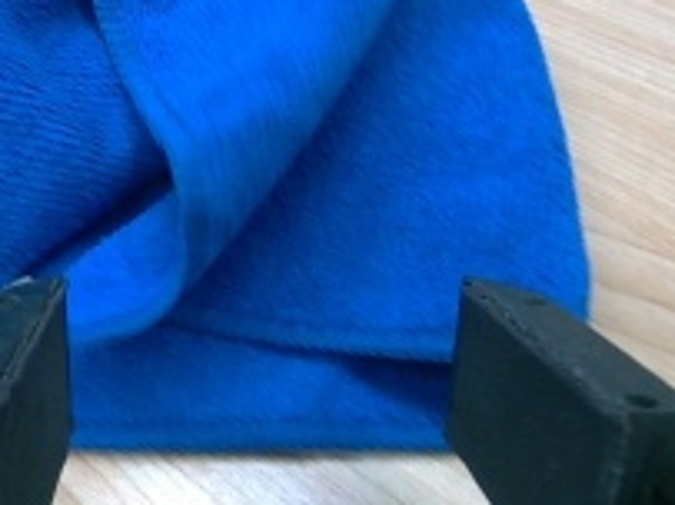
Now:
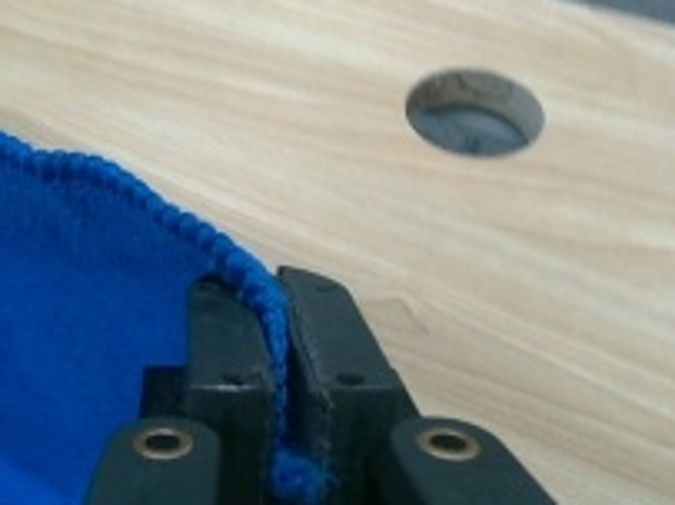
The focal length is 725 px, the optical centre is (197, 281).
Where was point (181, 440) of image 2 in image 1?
on the gripper
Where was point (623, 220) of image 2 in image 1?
out of view
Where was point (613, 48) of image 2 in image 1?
out of view
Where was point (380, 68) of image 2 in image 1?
out of view
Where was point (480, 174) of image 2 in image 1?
out of view
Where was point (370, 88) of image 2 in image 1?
out of view
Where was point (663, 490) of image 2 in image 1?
out of view
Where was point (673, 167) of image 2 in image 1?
out of view
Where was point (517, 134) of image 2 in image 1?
out of view
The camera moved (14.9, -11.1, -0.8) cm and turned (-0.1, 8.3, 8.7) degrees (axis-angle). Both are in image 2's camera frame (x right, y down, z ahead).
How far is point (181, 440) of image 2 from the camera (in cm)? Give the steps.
Same point in image 1: it moves with the camera, so can't triangulate
Depth by eye ≈ 7.1 cm
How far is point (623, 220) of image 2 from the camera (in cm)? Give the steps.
Same point in image 1: out of view, so can't triangulate
Depth by eye ≈ 23.5 cm
